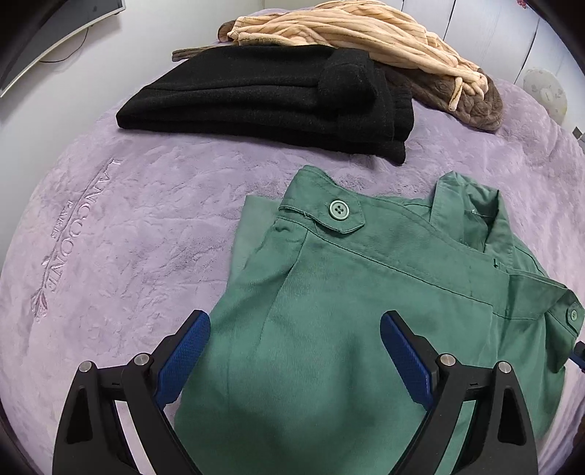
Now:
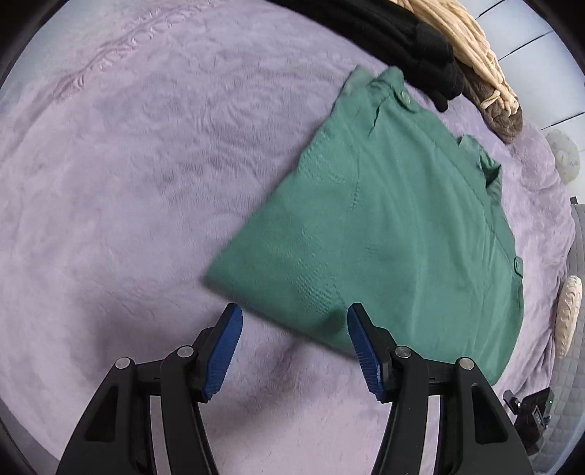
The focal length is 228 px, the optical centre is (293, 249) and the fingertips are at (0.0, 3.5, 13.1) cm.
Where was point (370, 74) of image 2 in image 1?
[272, 197]
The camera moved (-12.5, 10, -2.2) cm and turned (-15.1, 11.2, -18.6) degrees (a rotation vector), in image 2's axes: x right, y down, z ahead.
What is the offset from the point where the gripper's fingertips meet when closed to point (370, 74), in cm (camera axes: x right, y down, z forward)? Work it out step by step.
Same point in image 1: (272, 197)
Lens distortion: too large to triangulate
Depth by eye ≈ 18.6 cm
Right of the camera ≈ 8.6 cm
Down from the camera ≈ -19.5 cm
From the fingertips = (right, down, depth) − fingertips = (8.6, -19.5, 18.6) − (0.0, 3.5, 13.1) = (8.6, -23.0, 5.5) cm
Would closing now pinch that exact spot? no
